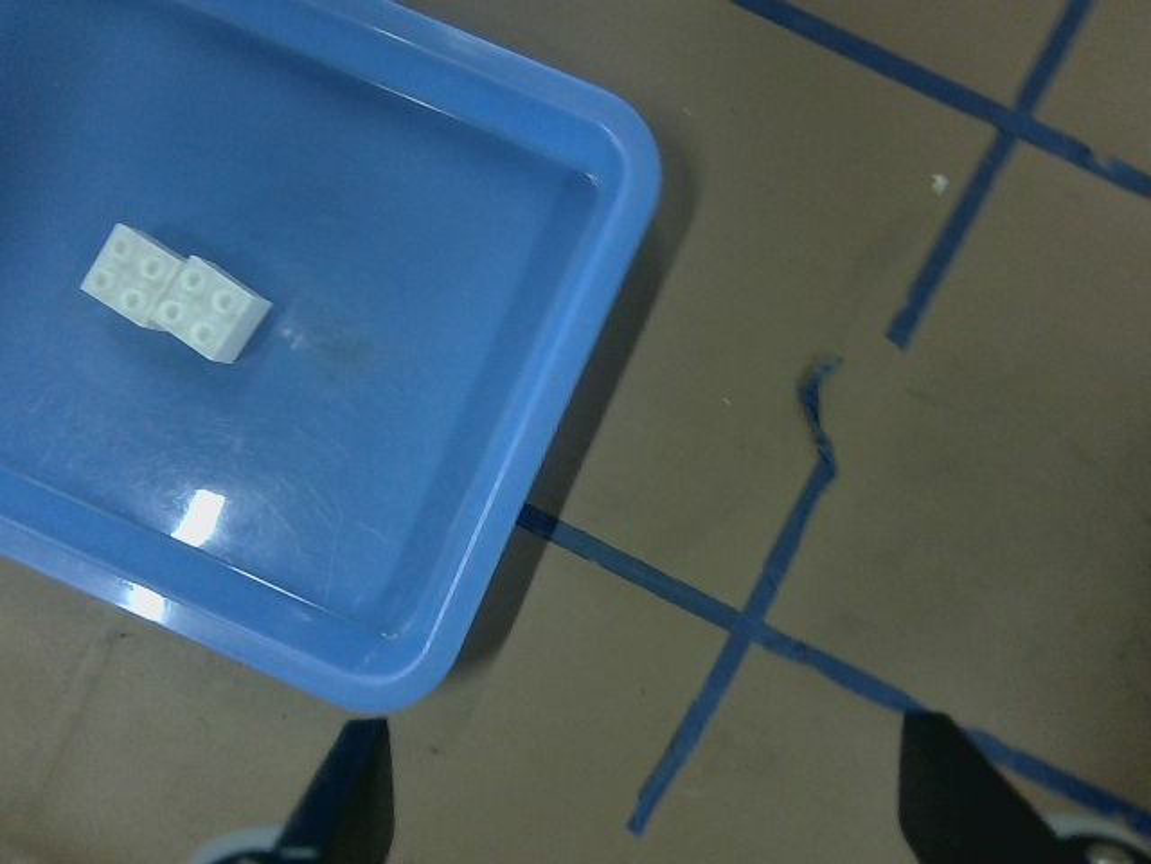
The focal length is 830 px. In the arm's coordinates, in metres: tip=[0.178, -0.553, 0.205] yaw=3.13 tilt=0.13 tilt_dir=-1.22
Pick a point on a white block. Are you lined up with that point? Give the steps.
White block: at (133, 269)
Spot straight below the gripper: (631, 582)
Offset right in the image ≈ -0.203 m
Offset up in the image ≈ 0.135 m
Image right, in the arm's axes = (cos(yaw), sin(yaw)) = (cos(3.13), sin(3.13)) = (-1.000, 0.012)
Image up, in the arm's axes = (-sin(yaw), cos(yaw)) = (-0.012, -1.000)
Move = offset right * image right + offset up * image up = -0.203 * (-1.000, 0.012) + 0.135 * (-0.012, -1.000) = (0.201, -0.137) m
Target = tip + move = (0.178, -0.553) + (0.201, -0.137) = (0.379, -0.690) m
Length of the move = sqrt(0.201^2 + (-0.137)^2) = 0.243 m
Lined up (within 0.02 m)? 0.243 >= 0.02, so no
